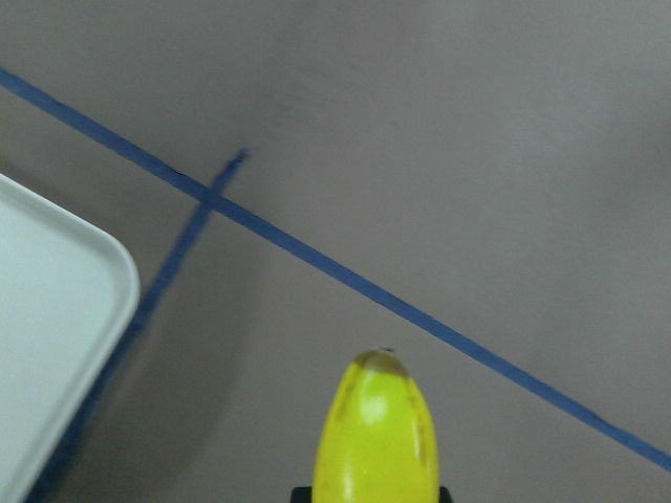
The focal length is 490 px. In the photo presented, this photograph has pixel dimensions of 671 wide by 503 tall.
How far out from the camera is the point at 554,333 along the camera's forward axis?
33.7 centimetres

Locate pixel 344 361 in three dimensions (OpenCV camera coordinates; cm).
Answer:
(0.5, 6.6, 30.3)

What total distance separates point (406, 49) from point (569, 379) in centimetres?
25.6

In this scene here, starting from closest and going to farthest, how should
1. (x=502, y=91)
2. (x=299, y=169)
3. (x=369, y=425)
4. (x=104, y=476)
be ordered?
1. (x=369, y=425)
2. (x=104, y=476)
3. (x=299, y=169)
4. (x=502, y=91)

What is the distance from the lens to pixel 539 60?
0.37 m

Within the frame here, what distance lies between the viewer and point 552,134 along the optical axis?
1.179ft

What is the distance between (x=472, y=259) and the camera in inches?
13.05

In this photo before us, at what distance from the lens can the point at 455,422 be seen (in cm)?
31.3

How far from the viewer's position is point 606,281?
35.2cm

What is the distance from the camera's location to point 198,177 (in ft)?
0.98

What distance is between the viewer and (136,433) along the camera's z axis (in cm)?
27.2

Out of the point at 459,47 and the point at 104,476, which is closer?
the point at 104,476

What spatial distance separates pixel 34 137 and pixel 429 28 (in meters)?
0.27

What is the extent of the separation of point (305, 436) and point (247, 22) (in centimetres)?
26.6

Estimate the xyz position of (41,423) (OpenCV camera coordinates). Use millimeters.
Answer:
(-157, 91, 259)

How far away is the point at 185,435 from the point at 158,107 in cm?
19.6

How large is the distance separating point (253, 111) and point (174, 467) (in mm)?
218

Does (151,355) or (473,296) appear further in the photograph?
(473,296)

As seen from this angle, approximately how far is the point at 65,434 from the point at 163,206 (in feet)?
0.45

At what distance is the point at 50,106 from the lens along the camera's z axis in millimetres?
286

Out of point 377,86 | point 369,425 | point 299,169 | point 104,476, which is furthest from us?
point 377,86

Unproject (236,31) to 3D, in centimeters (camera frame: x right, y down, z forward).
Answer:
(-6.5, -14.5, 31.7)

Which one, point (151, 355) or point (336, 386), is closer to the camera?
point (151, 355)
